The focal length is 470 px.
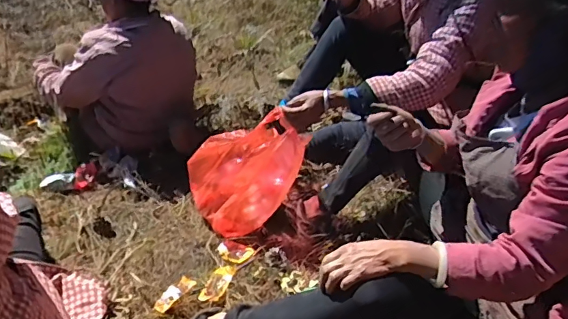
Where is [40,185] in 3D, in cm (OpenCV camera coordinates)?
(-80.6, 8.7, 156.5)

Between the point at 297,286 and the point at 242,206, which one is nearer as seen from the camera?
the point at 297,286

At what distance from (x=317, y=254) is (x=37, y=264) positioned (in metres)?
0.68

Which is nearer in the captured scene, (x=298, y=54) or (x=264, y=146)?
(x=264, y=146)

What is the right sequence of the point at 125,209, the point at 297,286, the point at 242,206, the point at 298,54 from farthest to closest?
the point at 298,54 > the point at 125,209 > the point at 242,206 > the point at 297,286

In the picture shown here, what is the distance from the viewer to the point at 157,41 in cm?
156.1

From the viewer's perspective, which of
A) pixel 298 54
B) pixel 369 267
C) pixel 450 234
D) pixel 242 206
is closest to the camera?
pixel 369 267

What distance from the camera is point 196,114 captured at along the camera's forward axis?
1.74 m

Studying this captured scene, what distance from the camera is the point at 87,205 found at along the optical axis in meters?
1.50

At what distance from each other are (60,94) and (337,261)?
1.20 meters

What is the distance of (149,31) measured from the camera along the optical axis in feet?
5.07

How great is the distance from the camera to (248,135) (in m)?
1.25

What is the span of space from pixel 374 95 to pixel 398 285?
0.56m

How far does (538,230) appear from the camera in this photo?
2.391 feet

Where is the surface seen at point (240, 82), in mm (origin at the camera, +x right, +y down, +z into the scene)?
(-245, -434, 2670)

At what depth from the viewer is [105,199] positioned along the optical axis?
1516 mm

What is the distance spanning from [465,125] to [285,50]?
6.420 feet

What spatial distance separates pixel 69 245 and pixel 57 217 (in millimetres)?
176

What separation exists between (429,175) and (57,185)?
119.0 cm

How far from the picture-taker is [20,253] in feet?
3.49

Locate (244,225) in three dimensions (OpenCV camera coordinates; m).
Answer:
(-0.110, 0.186, 1.318)

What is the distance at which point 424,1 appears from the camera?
134.0 centimetres
